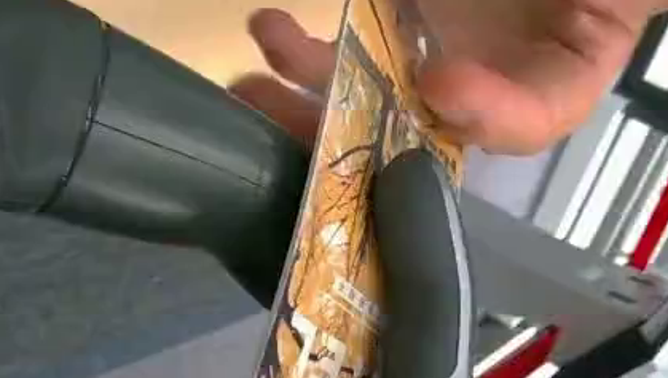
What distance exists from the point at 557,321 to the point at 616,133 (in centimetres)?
240.8

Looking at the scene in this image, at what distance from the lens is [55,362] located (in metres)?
1.592

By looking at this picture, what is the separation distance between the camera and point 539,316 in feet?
3.924

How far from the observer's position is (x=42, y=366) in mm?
1568

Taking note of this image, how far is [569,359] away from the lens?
1160 mm

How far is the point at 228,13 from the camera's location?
0.451 meters

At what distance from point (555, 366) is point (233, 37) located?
0.956m

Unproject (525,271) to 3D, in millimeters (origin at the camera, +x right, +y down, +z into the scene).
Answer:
(343, 149, 1202)

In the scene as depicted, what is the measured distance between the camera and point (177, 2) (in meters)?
0.421

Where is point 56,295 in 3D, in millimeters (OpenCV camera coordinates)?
(-582, 230, 1506)

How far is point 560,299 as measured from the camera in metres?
1.155

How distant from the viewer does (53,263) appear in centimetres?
146.4

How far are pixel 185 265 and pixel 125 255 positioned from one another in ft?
0.635

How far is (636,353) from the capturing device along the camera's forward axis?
997 millimetres

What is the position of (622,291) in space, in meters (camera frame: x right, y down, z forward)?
(0.498, 0.175, 1.134)
